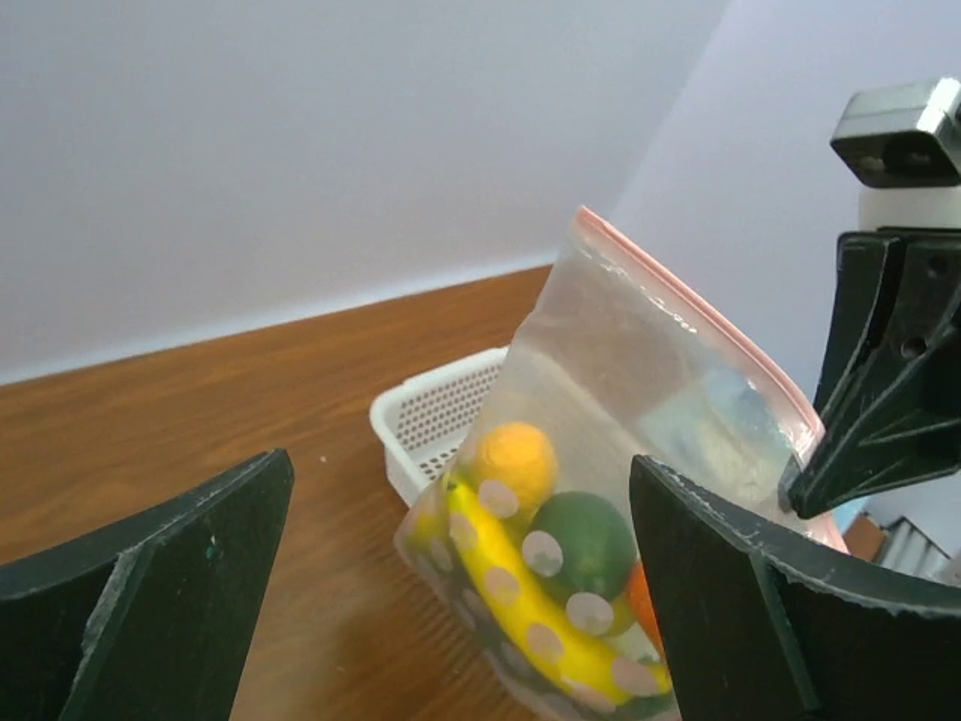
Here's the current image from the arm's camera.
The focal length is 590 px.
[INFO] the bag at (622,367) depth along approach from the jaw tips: 3.5 inches
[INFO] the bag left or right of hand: right
